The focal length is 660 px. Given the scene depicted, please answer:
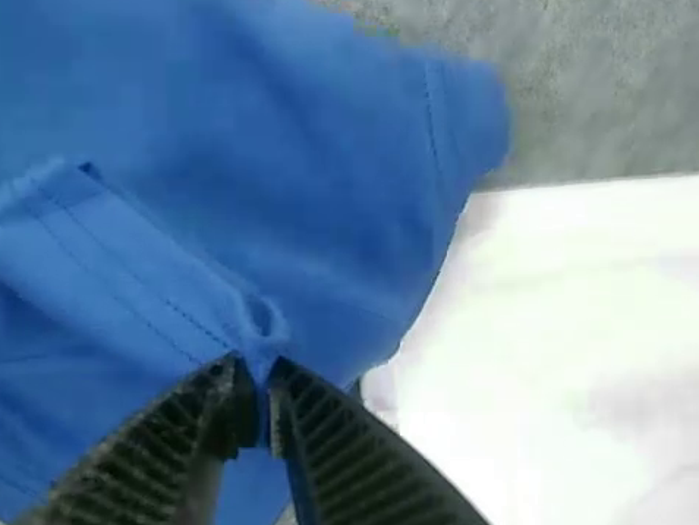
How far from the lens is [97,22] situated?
0.212 meters

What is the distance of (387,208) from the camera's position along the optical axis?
0.211 metres

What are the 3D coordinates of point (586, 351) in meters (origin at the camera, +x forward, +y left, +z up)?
(0.251, -0.087, -0.033)

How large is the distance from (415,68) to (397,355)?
98 millimetres

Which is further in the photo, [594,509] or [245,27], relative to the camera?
[594,509]

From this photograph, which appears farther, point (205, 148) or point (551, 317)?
point (551, 317)

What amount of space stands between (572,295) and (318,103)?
117mm

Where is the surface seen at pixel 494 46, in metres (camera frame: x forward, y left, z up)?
(0.246, -0.051, 0.077)

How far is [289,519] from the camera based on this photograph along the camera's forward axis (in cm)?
23.9

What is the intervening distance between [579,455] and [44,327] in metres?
0.190

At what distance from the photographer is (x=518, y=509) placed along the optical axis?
0.790 feet

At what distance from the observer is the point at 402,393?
9.42 inches

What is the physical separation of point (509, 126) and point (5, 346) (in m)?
0.189

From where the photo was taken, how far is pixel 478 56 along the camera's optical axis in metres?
0.246

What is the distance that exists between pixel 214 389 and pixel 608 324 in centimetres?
18.1

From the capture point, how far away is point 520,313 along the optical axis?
0.246 meters

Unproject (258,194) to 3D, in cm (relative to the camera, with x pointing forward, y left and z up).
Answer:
(21.4, 2.9, 2.2)

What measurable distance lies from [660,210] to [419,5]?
4.52 inches

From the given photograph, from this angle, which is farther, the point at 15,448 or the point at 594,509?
the point at 594,509

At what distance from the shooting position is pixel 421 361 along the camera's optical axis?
24.0 cm

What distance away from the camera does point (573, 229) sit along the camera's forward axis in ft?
0.823
